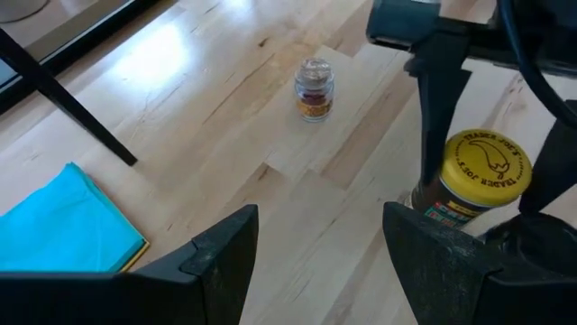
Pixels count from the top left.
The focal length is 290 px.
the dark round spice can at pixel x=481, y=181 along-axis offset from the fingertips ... 5.7 cm
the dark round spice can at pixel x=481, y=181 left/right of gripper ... right
